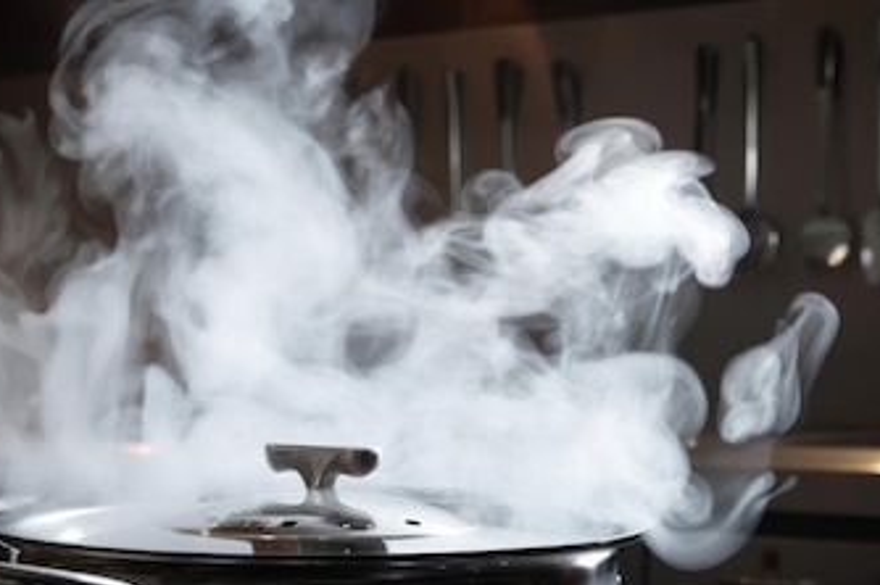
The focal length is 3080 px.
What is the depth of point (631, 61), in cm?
354.4
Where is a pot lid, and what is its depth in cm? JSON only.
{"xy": [285, 523], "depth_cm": 124.1}
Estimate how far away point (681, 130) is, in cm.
350.0
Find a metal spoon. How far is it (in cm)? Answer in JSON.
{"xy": [825, 220], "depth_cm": 333.5}
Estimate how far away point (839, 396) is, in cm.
334.7
